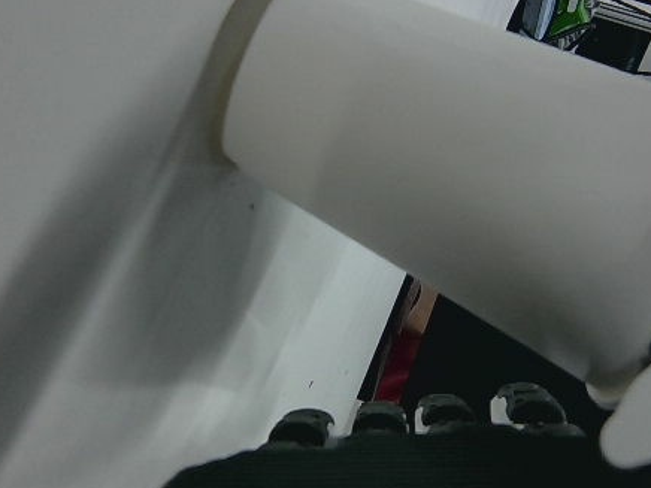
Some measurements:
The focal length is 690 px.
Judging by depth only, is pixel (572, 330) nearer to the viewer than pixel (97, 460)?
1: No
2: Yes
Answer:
2
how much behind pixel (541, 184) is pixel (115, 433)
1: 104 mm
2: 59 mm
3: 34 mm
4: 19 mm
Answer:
2
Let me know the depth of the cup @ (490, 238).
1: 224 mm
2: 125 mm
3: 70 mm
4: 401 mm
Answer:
2
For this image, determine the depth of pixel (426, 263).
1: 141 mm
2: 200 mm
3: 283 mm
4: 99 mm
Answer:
1
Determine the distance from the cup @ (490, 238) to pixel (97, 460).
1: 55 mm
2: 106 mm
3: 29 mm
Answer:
2
